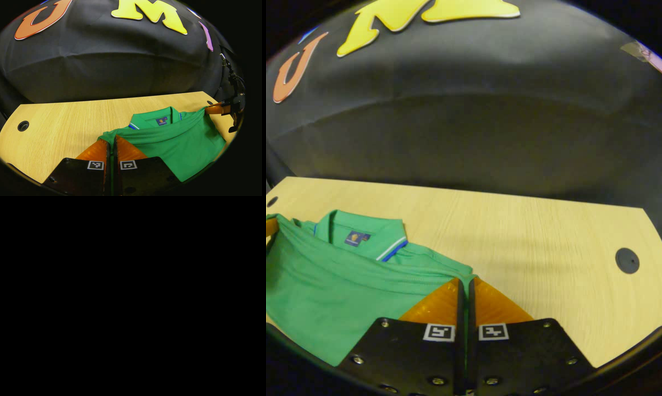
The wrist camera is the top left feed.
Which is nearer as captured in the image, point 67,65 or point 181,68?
point 67,65

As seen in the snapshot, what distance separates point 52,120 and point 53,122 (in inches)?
0.49

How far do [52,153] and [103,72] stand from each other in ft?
0.941

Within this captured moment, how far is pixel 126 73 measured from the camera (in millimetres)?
293

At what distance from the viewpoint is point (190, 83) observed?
43.2cm

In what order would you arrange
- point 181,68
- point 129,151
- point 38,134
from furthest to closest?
1. point 181,68
2. point 38,134
3. point 129,151

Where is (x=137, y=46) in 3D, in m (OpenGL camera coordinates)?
(0.029, 0.187, -0.251)

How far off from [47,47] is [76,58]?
11.8cm

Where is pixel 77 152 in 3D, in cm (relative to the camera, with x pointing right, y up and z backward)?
(-9.9, -12.4, -12.7)

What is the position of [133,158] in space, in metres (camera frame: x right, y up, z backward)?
(0.007, -0.073, -0.077)

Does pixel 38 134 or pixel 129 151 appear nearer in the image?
pixel 129 151

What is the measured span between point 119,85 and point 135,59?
0.116m

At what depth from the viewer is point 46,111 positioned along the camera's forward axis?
0.200 meters

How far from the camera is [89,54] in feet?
0.721

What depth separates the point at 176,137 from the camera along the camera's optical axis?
18.8 cm

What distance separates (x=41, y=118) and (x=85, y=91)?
7.17 inches

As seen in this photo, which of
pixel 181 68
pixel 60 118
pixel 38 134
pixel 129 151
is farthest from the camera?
pixel 181 68

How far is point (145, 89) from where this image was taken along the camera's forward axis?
35.7 centimetres

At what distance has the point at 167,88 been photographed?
397 mm

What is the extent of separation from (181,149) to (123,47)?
347 millimetres

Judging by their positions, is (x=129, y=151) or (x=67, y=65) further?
(x=67, y=65)

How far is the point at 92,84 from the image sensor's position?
27.5cm

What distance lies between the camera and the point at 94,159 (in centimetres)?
7.0
